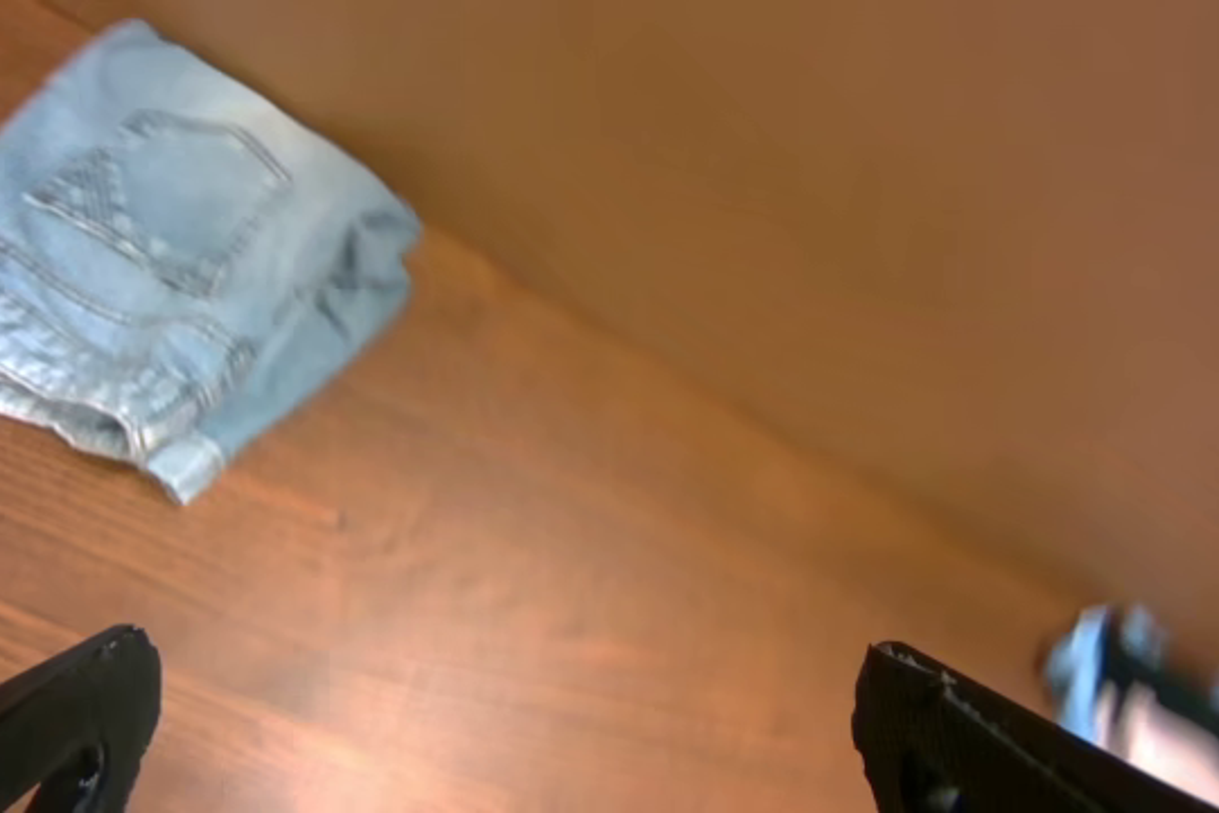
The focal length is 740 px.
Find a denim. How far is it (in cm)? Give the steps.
Position in the image: (145, 272)
Edges: (11, 120), (273, 419)
Span in the image = sqrt((273 - 11)**2 + (419 - 120)**2) = 398 px
True span ~ 23.8 cm
Distance = focal length * true span / span in the image = 740 * 23.8 / 398 = 44.3 cm
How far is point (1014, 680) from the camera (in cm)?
66.5
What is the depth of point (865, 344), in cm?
54.7
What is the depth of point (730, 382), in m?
0.643
